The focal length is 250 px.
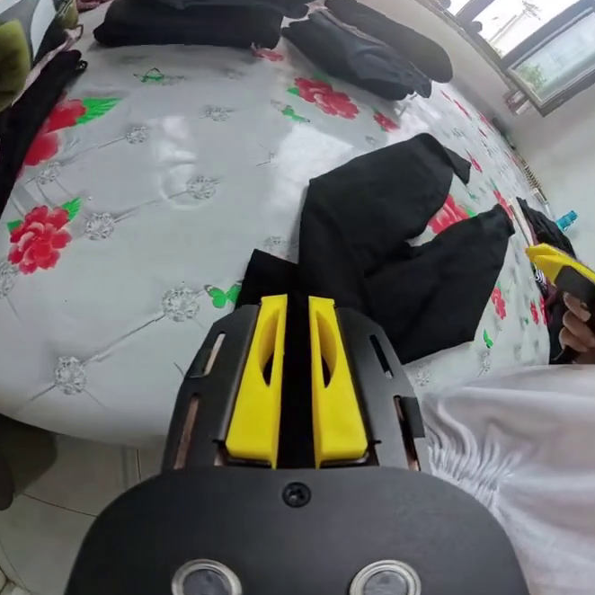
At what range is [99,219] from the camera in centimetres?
18.8

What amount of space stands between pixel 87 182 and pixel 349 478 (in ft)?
1.02

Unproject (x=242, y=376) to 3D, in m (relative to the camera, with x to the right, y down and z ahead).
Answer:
(-0.018, 0.026, 0.080)

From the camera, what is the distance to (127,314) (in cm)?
17.8

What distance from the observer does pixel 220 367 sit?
82 millimetres

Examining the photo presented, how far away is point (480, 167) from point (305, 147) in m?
0.74

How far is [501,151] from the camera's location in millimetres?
1041

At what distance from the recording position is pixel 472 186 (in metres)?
0.55

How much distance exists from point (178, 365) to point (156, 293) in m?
0.06

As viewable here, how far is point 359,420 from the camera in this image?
0.223ft

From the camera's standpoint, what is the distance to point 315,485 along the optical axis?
0.05 metres

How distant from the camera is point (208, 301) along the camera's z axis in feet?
0.69

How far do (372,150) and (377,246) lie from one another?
0.21 m

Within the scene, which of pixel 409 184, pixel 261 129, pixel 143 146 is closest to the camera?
pixel 143 146

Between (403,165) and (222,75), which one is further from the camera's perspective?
(403,165)

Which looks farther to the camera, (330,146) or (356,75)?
(356,75)

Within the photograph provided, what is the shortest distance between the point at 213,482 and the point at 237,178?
28.0 centimetres

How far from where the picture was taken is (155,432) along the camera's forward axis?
16.2cm

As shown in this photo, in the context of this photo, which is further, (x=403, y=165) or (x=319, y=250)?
(x=403, y=165)

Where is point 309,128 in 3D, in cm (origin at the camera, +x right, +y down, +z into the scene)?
(1.8, -25.9, 33.8)

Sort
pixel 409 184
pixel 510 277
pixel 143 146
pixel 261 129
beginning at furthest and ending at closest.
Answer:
pixel 510 277
pixel 409 184
pixel 261 129
pixel 143 146

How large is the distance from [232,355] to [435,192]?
0.49 metres

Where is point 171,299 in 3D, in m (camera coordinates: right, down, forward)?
(-0.106, 0.002, 0.197)
